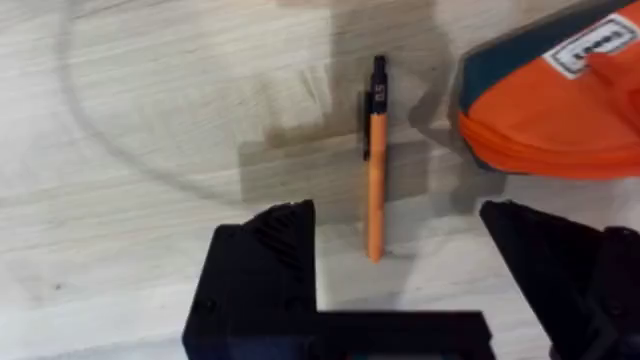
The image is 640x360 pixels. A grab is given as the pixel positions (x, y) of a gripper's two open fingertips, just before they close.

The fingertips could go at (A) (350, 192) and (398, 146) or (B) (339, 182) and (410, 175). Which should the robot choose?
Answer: B

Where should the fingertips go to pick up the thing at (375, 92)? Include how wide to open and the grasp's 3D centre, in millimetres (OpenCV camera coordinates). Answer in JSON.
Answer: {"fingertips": [[341, 173], [406, 165]], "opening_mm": 44, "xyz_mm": [38, -9, 242]}

